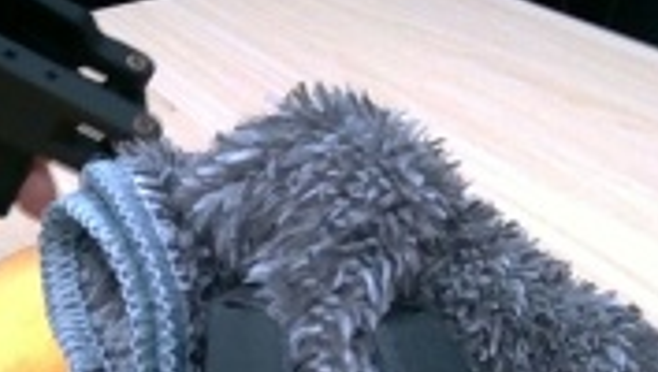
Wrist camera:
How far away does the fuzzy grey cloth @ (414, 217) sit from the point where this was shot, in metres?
Depth: 0.099m.

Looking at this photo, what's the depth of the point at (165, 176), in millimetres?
The camera is 96mm from the point at (165, 176).

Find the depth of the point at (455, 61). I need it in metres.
0.542m or so.

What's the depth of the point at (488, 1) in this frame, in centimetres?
64.9cm or so.

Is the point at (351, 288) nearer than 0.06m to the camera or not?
no

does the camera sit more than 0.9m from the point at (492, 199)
no

